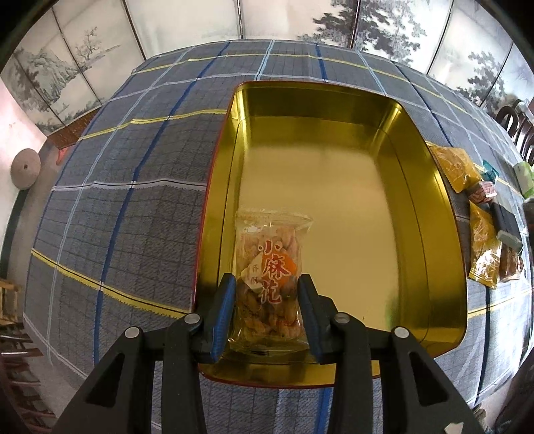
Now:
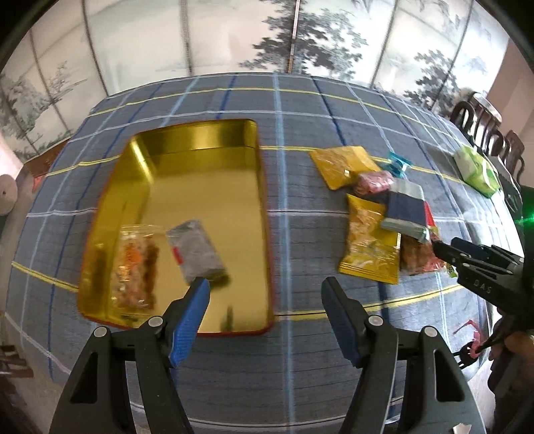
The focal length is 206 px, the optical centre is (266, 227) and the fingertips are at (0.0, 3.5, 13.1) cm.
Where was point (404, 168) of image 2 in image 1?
[496, 179]
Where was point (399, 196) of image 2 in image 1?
[501, 208]
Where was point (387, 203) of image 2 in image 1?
[494, 214]
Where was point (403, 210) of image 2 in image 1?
[507, 224]
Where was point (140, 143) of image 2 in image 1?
[244, 95]
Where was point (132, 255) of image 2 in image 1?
[281, 261]
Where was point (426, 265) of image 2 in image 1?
[514, 274]
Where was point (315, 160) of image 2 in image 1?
[436, 157]
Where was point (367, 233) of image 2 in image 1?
[485, 241]
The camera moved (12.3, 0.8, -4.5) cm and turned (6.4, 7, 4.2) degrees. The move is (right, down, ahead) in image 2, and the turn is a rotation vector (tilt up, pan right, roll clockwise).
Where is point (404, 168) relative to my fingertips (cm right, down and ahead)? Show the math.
Same point in image 1: (496, 179)
Lens distortion: too large to triangulate
Depth ≈ 24.8 cm
Right of the camera ≈ 20.6 cm
Down from the camera ≈ -8.8 cm
From the fingertips = (right, down, depth) − fingertips = (20.6, -8.8, 24.8) − (0.0, 3.5, 13.1) = (20.6, -12.3, 11.7) cm
Would closing now pinch that exact spot? no
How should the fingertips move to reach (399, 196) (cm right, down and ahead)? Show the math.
Same point in image 1: (501, 208)
Lens distortion: too large to triangulate
Depth ≈ 21.0 cm
Right of the camera ≈ 16.1 cm
Down from the camera ≈ -3.7 cm
From the fingertips = (right, down, depth) − fingertips = (16.1, -3.7, 21.0) − (0.0, 3.5, 13.1) = (16.1, -7.2, 7.9) cm
Would closing now pinch that exact spot? no
